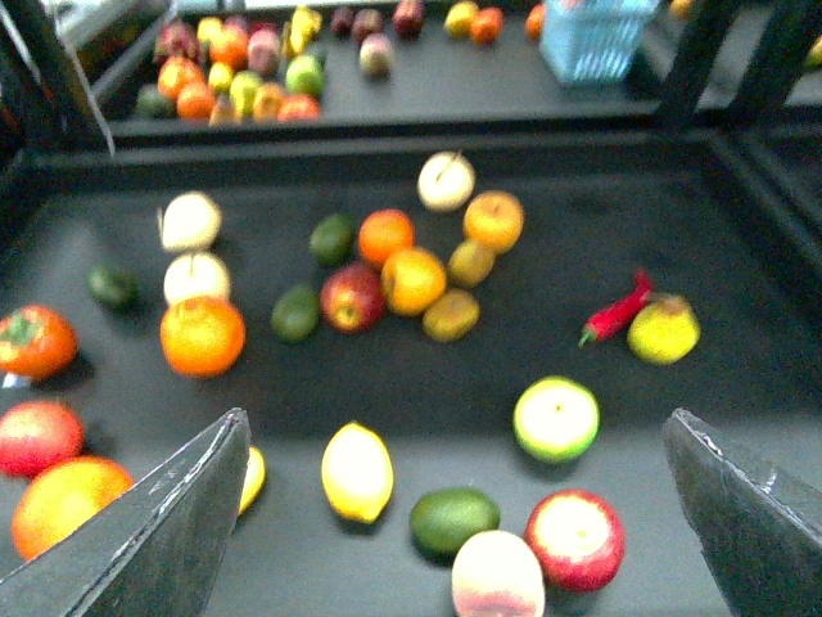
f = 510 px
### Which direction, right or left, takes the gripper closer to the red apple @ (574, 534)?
right

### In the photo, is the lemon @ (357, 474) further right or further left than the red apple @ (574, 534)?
left

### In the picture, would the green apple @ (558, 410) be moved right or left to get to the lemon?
left

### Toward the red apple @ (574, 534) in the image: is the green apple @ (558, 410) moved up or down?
down

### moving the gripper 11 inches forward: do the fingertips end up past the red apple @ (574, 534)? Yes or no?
yes

